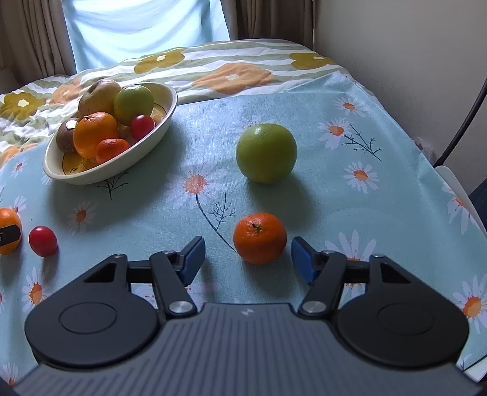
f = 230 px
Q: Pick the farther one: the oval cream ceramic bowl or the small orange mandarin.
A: The oval cream ceramic bowl.
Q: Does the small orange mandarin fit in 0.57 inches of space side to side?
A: Nope.
